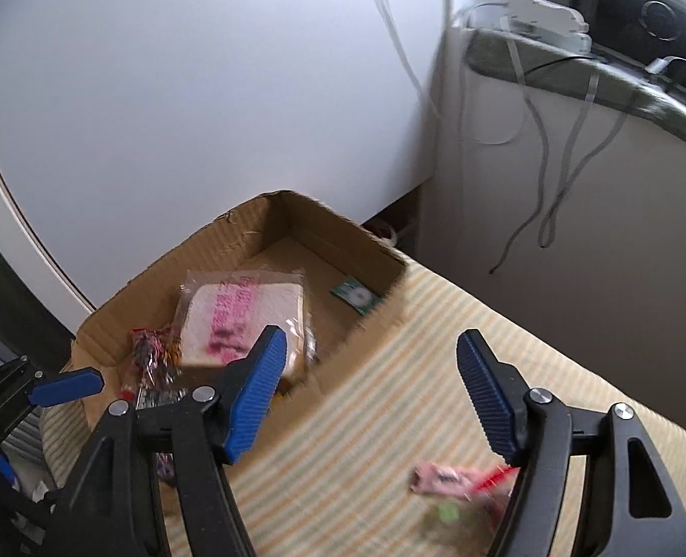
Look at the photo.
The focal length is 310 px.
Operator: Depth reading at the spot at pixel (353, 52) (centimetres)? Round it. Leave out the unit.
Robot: 31
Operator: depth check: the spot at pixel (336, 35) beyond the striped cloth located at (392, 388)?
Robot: Yes.
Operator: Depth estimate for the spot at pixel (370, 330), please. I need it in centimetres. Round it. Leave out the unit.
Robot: 20
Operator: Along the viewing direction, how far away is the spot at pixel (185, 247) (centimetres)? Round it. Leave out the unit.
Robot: 25
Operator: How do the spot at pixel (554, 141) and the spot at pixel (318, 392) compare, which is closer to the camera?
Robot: spot at pixel (318, 392)
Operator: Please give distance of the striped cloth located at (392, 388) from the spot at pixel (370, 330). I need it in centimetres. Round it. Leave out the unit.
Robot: 5
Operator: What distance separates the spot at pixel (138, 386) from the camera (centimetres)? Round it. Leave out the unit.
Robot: 20
